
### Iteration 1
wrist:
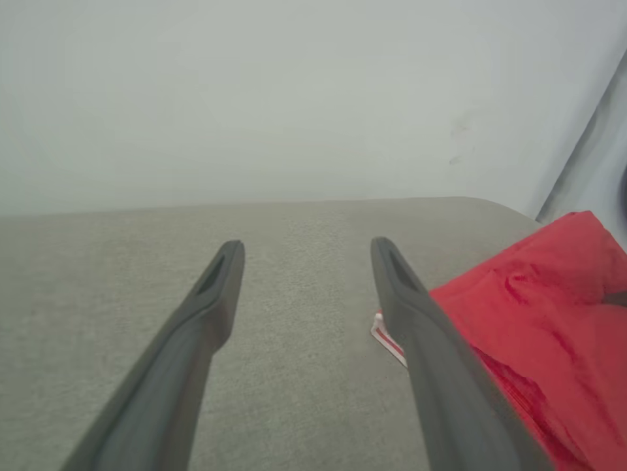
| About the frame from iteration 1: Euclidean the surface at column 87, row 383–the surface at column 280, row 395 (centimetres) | 12 |
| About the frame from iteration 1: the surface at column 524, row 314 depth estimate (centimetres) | 28 |

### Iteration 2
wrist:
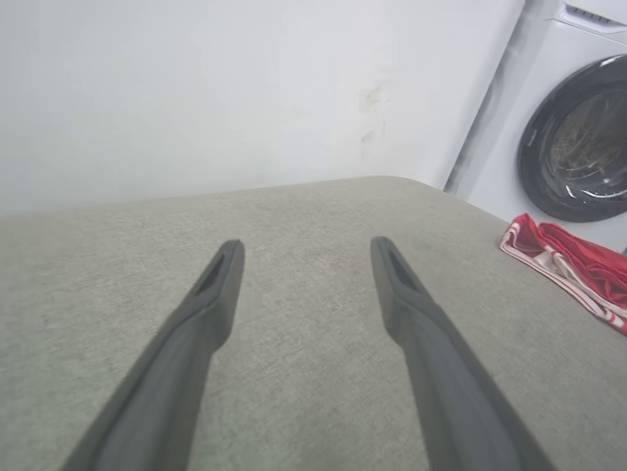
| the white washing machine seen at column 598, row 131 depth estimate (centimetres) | 95 |
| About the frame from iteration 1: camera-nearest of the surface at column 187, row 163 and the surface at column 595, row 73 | surface at column 187, row 163 |
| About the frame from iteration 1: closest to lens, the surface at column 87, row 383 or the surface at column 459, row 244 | surface at column 87, row 383 |
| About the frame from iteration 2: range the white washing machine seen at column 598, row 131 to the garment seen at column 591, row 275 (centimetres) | 94 |
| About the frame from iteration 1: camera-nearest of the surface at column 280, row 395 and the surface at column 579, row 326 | surface at column 280, row 395 |
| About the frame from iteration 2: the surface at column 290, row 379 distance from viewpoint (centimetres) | 17 |
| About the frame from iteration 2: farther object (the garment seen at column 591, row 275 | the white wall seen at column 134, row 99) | white wall |
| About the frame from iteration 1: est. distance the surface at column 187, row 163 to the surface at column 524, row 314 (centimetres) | 54 |
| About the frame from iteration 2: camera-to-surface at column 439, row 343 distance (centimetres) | 7 |
